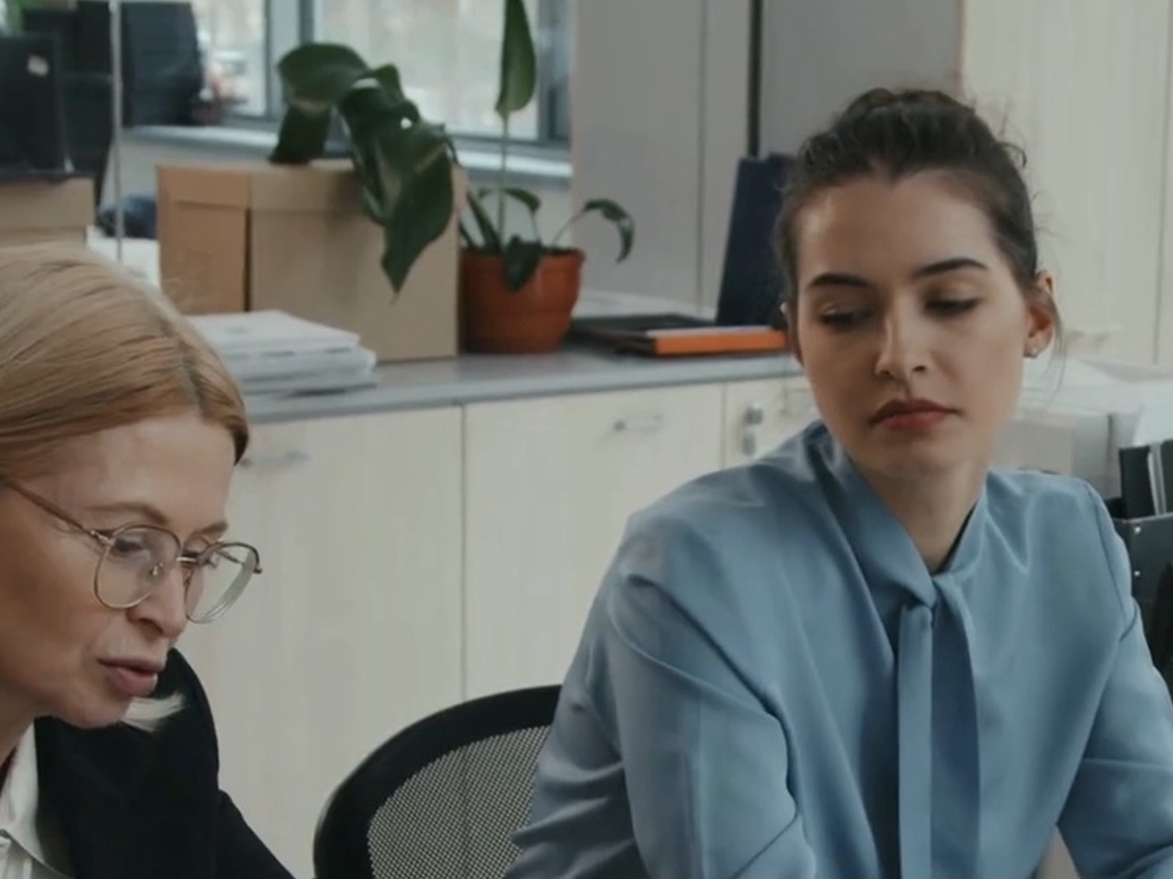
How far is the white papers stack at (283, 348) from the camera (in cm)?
381.4
